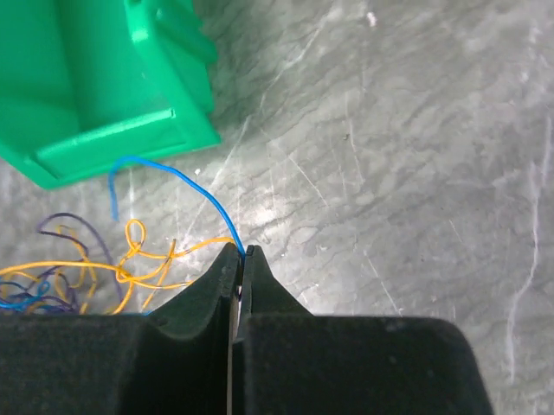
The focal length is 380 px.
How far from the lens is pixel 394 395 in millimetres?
30

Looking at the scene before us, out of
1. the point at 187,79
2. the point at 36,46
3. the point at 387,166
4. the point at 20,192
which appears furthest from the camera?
the point at 20,192

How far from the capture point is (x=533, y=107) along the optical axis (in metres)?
0.185

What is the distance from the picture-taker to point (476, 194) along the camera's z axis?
0.194 metres

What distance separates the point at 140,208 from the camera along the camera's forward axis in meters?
0.243

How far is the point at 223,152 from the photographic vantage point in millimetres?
226

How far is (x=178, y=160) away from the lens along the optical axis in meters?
0.234

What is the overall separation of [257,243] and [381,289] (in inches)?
2.93

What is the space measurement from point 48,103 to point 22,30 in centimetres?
4.4

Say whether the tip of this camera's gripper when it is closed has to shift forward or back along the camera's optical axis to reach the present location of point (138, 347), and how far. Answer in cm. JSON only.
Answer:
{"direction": "back", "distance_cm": 11.6}

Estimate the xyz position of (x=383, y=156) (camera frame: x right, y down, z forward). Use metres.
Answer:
(0.057, -0.028, 0.204)

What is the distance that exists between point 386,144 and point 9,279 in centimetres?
28.8

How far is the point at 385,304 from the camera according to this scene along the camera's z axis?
209 millimetres

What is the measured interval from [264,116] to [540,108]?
13.8cm

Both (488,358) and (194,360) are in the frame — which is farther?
(488,358)

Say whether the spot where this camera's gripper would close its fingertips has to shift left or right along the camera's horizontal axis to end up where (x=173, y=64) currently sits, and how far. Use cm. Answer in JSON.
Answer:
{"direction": "left", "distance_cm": 3.2}

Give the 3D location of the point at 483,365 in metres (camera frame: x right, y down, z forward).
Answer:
(0.107, 0.082, 0.199)

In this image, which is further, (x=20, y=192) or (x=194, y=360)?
(x=20, y=192)

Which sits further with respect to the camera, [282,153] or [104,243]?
[104,243]

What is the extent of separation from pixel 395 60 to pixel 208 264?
0.518 feet

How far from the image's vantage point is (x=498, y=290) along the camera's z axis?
195mm

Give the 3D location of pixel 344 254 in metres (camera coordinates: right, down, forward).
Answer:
(0.037, 0.026, 0.213)

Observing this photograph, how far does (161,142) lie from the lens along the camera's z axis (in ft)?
0.642

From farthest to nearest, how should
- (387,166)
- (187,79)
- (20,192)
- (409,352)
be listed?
(20,192) > (387,166) > (187,79) > (409,352)

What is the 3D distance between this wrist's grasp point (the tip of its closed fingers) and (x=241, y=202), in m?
0.080

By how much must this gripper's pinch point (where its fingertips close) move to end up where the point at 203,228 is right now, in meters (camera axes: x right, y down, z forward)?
(-0.033, -0.005, 0.084)
